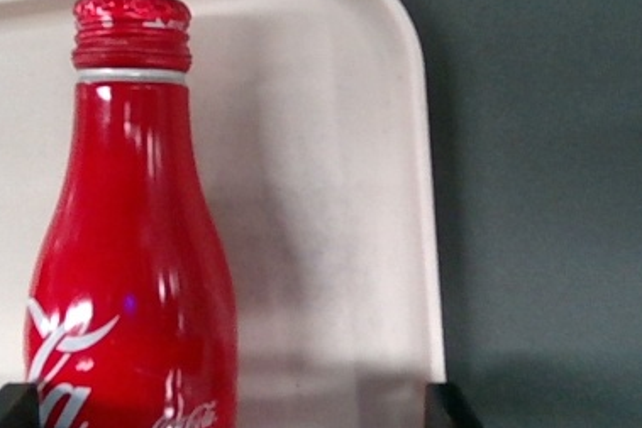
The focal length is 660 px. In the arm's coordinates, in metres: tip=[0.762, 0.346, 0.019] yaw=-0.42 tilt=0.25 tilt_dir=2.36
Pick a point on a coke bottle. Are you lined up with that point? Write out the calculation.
Coke bottle: at (132, 323)
Spot straight below the gripper: (225, 395)
Offset right in the image: about -0.013 m
Offset up in the image: about 0.023 m
Image right, in the arm's axes = (cos(yaw), sin(yaw)) = (cos(-0.42), sin(-0.42)) = (0.913, -0.408)
Image up, in the arm's axes = (-sin(yaw), cos(yaw)) = (0.408, 0.913)
Move = offset right * image right + offset up * image up = -0.013 * (0.913, -0.408) + 0.023 * (0.408, 0.913) = (-0.002, 0.026) m
Target = tip + move = (0.762, 0.346) + (-0.002, 0.026) = (0.760, 0.372) m
Distance to move = sqrt((-0.002)^2 + 0.026^2) = 0.026 m
Lined up (within 0.02 m)? 0.026 >= 0.02, so no
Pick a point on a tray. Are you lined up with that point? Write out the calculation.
Tray: at (361, 102)
Spot straight below the gripper: (225, 395)
Offset right in the image: about 0.030 m
Offset up in the image: about 0.070 m
Image right, in the arm's axes = (cos(yaw), sin(yaw)) = (cos(-0.42), sin(-0.42)) = (0.913, -0.408)
Image up, in the arm's axes = (-sin(yaw), cos(yaw)) = (0.408, 0.913)
Move = offset right * image right + offset up * image up = 0.030 * (0.913, -0.408) + 0.070 * (0.408, 0.913) = (0.056, 0.052) m
Target = tip + move = (0.762, 0.346) + (0.056, 0.052) = (0.818, 0.398) m
Distance to move = sqrt(0.056^2 + 0.052^2) = 0.076 m
Lined up (within 0.02 m)? 0.076 >= 0.02, so no
